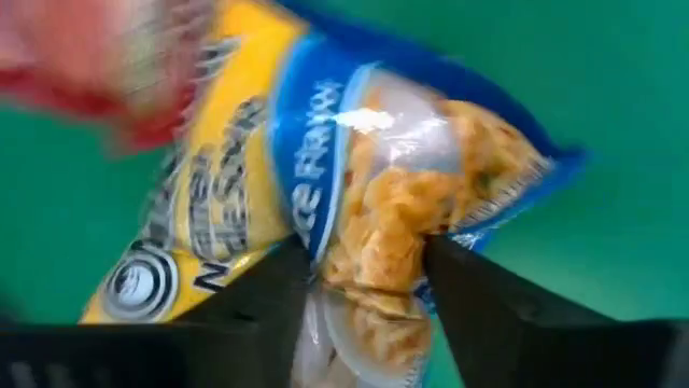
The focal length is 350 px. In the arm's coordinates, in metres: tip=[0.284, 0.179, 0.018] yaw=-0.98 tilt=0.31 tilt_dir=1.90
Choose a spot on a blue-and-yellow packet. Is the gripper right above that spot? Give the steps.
Blue-and-yellow packet: pixel (355, 184)
Spot straight below the gripper: (376, 252)
Offset right in the image ~ -0.005 m
Offset up in the image ~ 0.024 m
Image right, in the arm's axes = (cos(yaw), sin(yaw)) = (cos(-0.98), sin(-0.98)) = (0.557, -0.830)
Image up, in the arm's axes = (-sin(yaw), cos(yaw)) = (0.830, 0.557)
Move = offset right * image right + offset up * image up = -0.005 * (0.557, -0.830) + 0.024 * (0.830, 0.557) = (0.017, 0.018) m
Goal = tip + move = (0.284, 0.179) + (0.017, 0.018) = (0.301, 0.197) m
Length of the move = sqrt(0.017**2 + 0.018**2) = 0.025 m
Lined up (within 0.02 m)? 0.025 >= 0.02, so no
